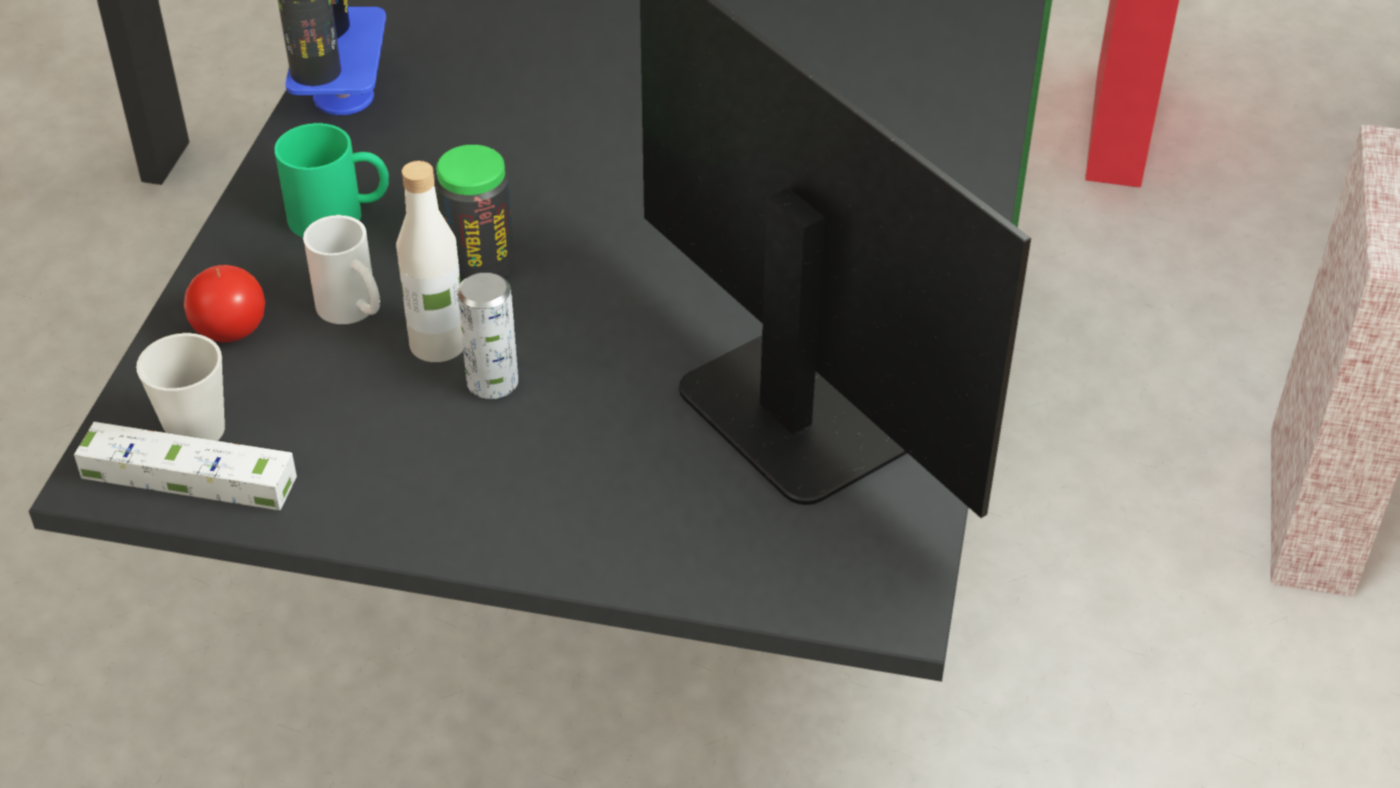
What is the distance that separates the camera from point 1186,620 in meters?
2.83

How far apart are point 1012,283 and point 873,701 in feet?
3.98

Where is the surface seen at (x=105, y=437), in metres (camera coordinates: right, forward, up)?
(-0.587, 1.951, -0.043)

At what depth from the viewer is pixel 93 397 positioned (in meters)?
3.14

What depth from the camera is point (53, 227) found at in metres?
3.44

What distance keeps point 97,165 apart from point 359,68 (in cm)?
141.1

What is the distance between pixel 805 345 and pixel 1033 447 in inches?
48.59

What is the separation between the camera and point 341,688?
2731 millimetres

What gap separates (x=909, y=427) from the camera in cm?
185.2

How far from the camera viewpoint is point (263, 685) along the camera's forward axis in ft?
8.97

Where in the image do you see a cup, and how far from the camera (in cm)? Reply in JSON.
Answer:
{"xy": [185, 385], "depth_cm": 200.3}

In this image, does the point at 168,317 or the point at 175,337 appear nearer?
the point at 175,337

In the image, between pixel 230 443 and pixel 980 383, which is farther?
pixel 230 443

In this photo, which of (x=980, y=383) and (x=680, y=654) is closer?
(x=980, y=383)

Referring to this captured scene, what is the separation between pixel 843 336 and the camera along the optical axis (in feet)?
6.17

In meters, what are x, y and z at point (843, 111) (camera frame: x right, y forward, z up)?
(0.125, 1.720, 0.246)

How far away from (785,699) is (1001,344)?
115.7 cm

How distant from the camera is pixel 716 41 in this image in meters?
1.85
